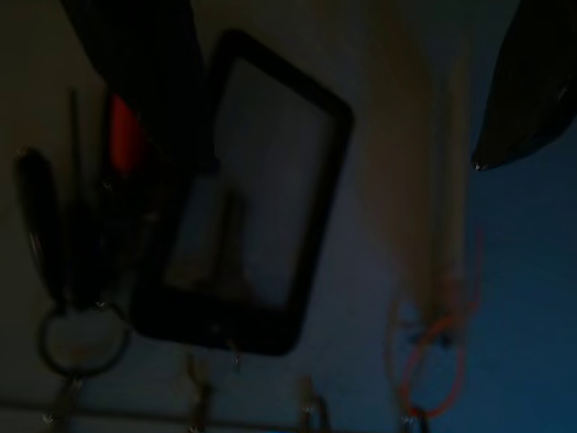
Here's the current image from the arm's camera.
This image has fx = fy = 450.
- farther from camera (the point at 477,164 vs the point at 540,74): point at 477,164
- the point at 530,120 depth (inches): 3
- camera-to-point at 523,111 distance (inches): 3
- the point at 513,96 depth value (inches): 3
- measured depth of the point at 491,130 (inches): 4
- depth to the point at 509,92 (inches): 3
